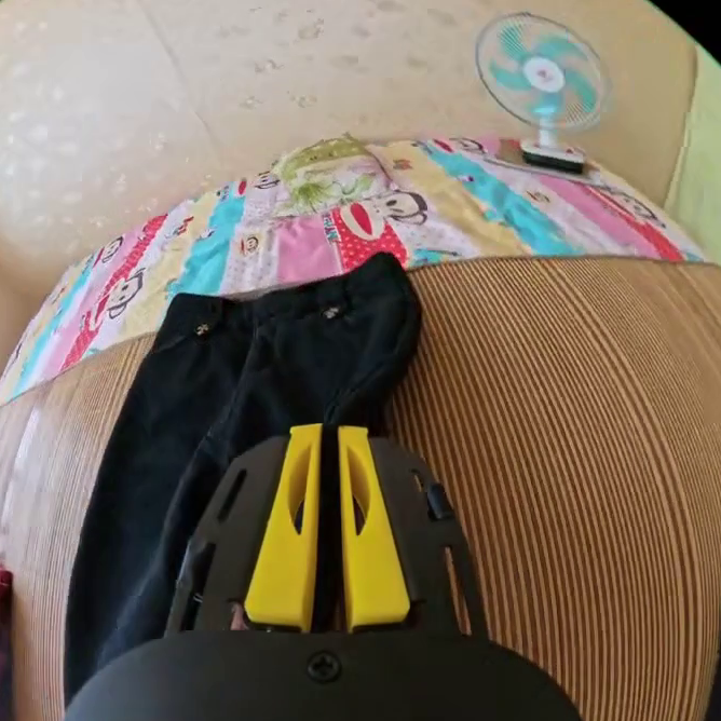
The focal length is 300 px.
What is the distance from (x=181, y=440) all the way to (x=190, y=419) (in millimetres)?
31

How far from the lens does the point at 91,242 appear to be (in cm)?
100.2

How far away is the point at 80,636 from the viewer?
0.152 meters

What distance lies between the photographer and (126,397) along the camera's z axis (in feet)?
1.244

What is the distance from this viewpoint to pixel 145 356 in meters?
0.429

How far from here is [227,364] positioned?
0.387m

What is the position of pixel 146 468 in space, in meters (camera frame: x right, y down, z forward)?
(-0.274, 0.126, 0.306)

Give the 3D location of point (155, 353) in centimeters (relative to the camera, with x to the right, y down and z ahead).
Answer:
(-32.6, -2.6, 42.4)

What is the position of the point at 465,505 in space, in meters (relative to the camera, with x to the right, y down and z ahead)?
(0.102, 0.129, 0.252)

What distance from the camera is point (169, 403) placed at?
358 millimetres

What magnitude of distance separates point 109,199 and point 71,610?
140.7cm

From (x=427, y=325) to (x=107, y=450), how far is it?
481mm

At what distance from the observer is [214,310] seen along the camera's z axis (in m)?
0.452

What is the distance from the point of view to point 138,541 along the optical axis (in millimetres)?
246

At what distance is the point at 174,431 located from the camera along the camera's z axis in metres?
0.335
